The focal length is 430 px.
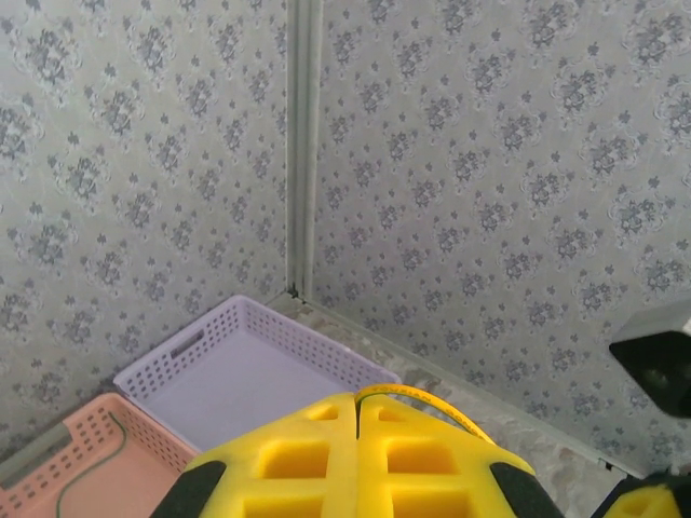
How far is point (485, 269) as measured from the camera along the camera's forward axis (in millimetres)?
687

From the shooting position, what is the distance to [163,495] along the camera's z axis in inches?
21.25

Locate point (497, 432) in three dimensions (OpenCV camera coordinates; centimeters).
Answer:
(23.1, 27.2, 66.4)

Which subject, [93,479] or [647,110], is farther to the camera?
[93,479]

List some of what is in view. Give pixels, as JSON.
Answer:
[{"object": "yellow cable", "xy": [432, 397]}]

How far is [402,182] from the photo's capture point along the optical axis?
70.8 cm

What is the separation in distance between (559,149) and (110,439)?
2.383 feet

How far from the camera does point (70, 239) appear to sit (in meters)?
0.504

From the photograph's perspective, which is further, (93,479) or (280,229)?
(280,229)

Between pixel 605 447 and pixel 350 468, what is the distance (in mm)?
811

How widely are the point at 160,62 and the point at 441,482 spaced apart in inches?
23.13

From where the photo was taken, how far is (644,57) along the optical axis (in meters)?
0.463

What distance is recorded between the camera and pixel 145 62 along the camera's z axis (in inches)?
19.72

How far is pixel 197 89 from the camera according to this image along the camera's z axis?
572mm

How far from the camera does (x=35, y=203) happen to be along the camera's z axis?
458mm

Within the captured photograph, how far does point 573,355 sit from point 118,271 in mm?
687

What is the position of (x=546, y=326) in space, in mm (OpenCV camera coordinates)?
(310, 106, 667)

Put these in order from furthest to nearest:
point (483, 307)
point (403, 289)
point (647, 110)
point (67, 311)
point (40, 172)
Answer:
1. point (403, 289)
2. point (483, 307)
3. point (67, 311)
4. point (647, 110)
5. point (40, 172)
